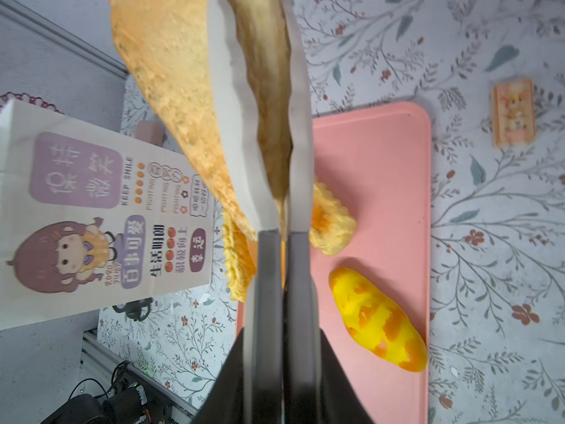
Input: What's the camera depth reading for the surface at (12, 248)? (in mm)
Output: around 234 mm
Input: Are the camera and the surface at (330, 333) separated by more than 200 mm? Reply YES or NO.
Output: YES
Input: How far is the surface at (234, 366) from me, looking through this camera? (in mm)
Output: around 73 mm
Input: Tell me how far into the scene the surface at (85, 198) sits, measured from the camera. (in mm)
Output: around 286 mm
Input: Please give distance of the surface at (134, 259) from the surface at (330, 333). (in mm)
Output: around 286 mm
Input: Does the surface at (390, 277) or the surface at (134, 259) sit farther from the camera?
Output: the surface at (134, 259)
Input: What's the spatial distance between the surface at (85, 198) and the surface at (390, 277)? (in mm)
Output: around 378 mm
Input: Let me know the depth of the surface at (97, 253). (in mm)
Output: around 297 mm
